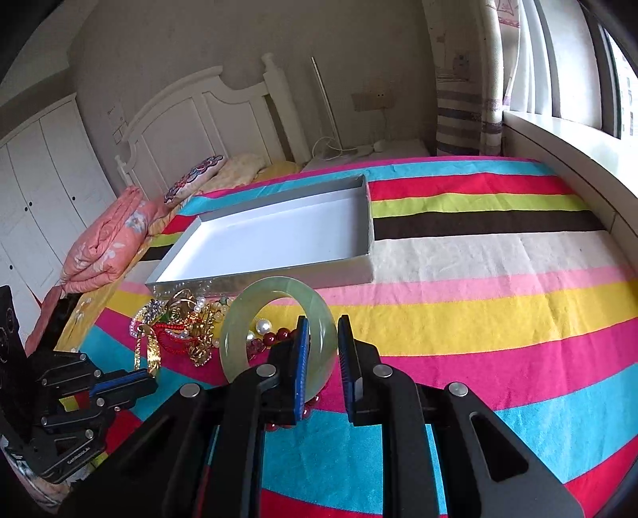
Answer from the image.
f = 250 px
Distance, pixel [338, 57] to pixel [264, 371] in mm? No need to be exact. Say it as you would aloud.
One thousand one hundred twenty-six millimetres.
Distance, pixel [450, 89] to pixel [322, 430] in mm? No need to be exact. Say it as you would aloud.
Eight hundred thirty-five millimetres.
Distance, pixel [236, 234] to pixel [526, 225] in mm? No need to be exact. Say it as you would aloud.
Three hundred seventy-five millimetres.
